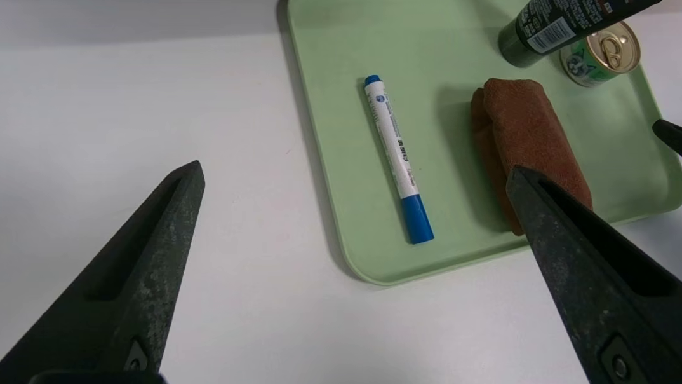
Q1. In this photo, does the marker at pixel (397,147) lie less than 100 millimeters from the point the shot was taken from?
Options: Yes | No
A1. No

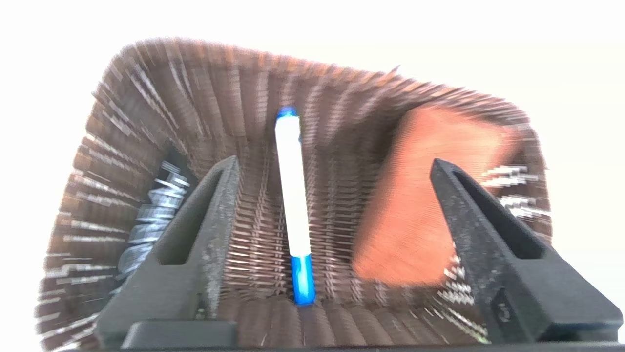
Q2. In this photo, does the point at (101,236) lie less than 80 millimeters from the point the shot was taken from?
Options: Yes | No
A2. No

